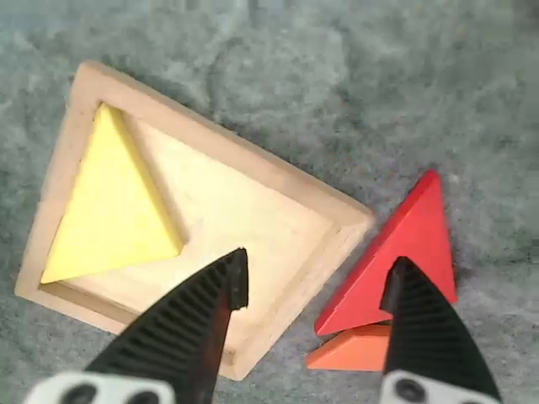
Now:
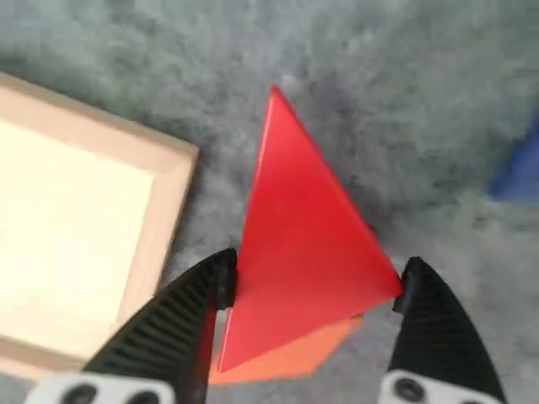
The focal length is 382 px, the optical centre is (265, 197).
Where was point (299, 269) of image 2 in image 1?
hidden
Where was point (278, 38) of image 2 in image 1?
[444, 145]
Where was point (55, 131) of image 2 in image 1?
[280, 189]
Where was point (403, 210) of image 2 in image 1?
[492, 262]
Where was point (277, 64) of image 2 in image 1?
[438, 161]
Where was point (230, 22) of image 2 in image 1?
[416, 132]
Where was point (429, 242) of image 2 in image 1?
[503, 285]
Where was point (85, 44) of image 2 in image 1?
[312, 132]
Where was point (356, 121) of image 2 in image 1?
[479, 202]
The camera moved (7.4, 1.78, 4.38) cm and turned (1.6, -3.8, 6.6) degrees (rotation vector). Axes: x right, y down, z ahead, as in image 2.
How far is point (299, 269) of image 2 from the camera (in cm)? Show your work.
Match in image 1: hidden, so can't triangulate
Depth ≈ 10.8 cm
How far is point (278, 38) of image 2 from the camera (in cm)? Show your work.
Match in image 1: (444, 145)
Lens distortion: small
With the camera's turn undone = (444, 145) rotated by (-1.6, 3.8, -6.6) degrees = (468, 132)
Parallax in x = 468 - 278 = 190 px
Pixels from centre = 468 - 265 = 203 px
Depth = (focal length · move right - pixels from centre · move ahead) / parallax = (382 · 7.4 - 203 · 4.38) / 190 = (2826.8 - 889.14) / 190 = 1937.66 / 190 = 10.2 cm
